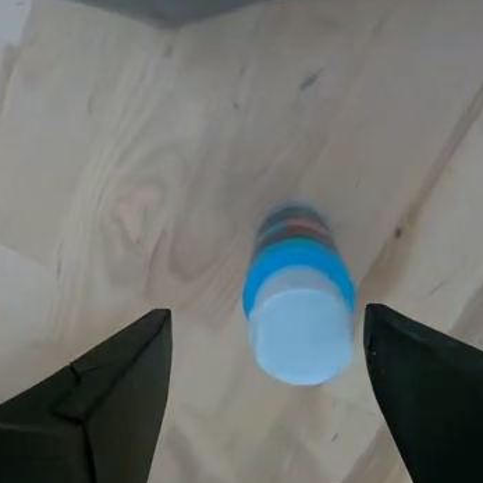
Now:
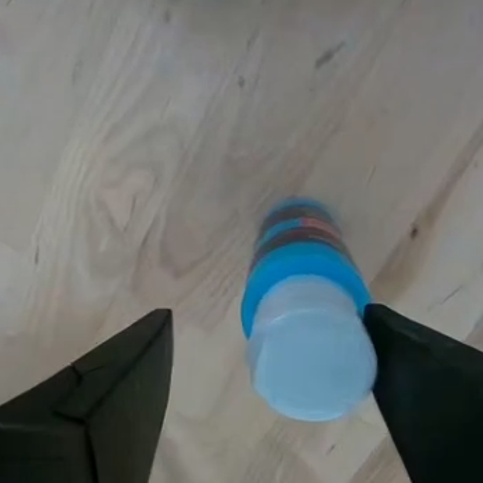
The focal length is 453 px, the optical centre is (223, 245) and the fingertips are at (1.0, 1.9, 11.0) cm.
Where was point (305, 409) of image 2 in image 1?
[299, 375]
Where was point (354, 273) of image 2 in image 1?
[340, 264]
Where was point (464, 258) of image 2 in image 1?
[445, 254]
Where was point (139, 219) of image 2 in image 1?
[150, 230]
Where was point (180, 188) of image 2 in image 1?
[185, 201]
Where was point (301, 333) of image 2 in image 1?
[293, 312]
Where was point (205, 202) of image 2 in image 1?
[208, 212]
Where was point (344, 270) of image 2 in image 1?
[331, 261]
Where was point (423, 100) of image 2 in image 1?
[398, 115]
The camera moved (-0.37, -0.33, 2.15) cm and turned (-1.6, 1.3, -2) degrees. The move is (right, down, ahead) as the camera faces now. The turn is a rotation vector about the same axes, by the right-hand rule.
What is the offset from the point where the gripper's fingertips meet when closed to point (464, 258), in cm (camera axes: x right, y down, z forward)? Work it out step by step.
Same point in image 1: (445, 254)
Lens distortion: small
With the camera's turn undone = (445, 254) rotated by (1.6, -1.3, 2) degrees = (432, 249)
Parallax in x = 432 − 464 = -32 px
Pixels from centre = 432 − 223 = 209 px
Depth = (focal length × move right − pixels from centre × move ahead) ÷ parallax = (453 × (-0.37) − 209 × 2.15) ÷ (-32) = (-167.61 − 449.35) ÷ (-32) = -616.96 ÷ (-32) = 19.3 cm
Right of the camera = (x − centre x) × depth ÷ focal length = (464 − 223) × 19.3 ÷ 453 = 10.3 cm
Down from the camera = (y − centre y) × depth ÷ focal length = (258 − 245) × 19.3 ÷ 453 = 0.6 cm
Offset = (right, down, depth) − fingertips = (10.3, 0.6, 19.3) − (1.0, 1.9, 11.0) = (9.3, -1.3, 8.3) cm
Would the fingertips close on that exact spot? no
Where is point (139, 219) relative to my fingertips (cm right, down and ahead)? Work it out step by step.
Same point in image 1: (150, 230)
Lens distortion: small
With the camera's turn undone = (150, 230) rotated by (1.6, -1.3, 2) degrees = (140, 215)
Parallax in y = 215 − 219 = -4 px, too small to triangulate
Depth ≈ 20.3 cm
Right of the camera = (x − centre x) × depth ÷ focal length = (139 − 223) × 20.3 ÷ 453 = -3.8 cm
Down from the camera = (y − centre y) × depth ÷ focal length = (219 − 245) × 20.3 ÷ 453 = -1.2 cm
Offset = (right, down, depth) − fingertips = (-3.8, -1.2, 20.3) − (1.0, 1.9, 11.0) = (-4.8, -3.1, 9.3) cm
Would the fingertips close on that exact spot? no
